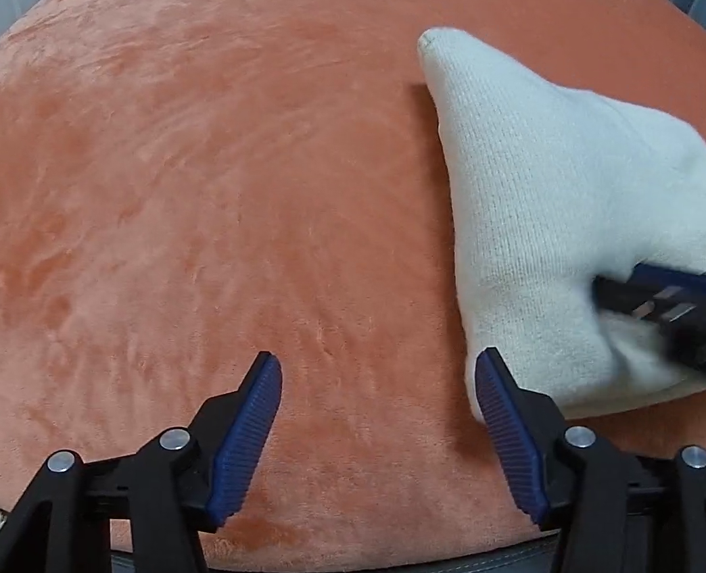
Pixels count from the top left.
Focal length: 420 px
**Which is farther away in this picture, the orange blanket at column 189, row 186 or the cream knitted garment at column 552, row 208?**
The orange blanket

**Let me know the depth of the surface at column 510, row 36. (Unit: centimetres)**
41 cm

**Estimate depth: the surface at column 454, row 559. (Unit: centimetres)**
17 cm

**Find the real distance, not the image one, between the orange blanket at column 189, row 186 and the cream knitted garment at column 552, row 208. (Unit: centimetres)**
21 cm

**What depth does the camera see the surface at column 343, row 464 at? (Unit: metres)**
0.17 m

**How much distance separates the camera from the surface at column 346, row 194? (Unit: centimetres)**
25 cm

